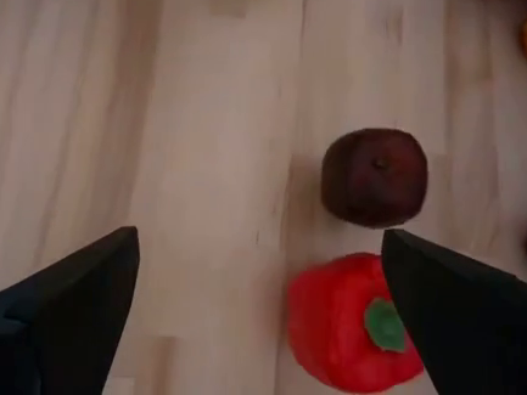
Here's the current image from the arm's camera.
The side offset from the fingertips to the red pepper at <348, 339> works out to 50 millimeters right.
Seen from the wrist camera, the red pepper at <348, 339> sits off the gripper axis vertically, at 93 millimeters down.
Taken left-right from the claw, the fruit at <373, 169> is located 72 millimeters right.
